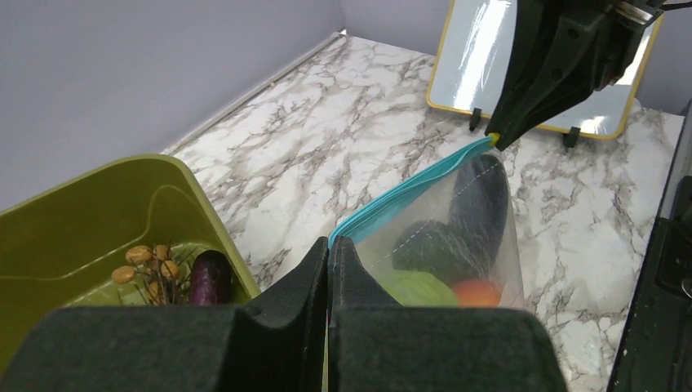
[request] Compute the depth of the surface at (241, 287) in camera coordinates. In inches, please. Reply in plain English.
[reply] In this image, the depth of the surface at (241, 287) is roughly 16.1 inches.
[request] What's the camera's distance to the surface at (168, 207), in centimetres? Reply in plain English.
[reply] Relative to the camera, the surface at (168, 207) sits at a depth of 42.4 centimetres.
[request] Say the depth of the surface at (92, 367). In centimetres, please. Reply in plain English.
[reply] The z-distance from the camera to the surface at (92, 367) is 3.0 centimetres.
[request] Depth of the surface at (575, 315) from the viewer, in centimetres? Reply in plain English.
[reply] In camera coordinates, the surface at (575, 315) has a depth of 38.8 centimetres.
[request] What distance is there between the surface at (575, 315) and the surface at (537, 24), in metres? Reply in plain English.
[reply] The distance of the surface at (575, 315) from the surface at (537, 24) is about 0.318 metres.
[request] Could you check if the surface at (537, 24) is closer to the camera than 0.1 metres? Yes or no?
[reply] no
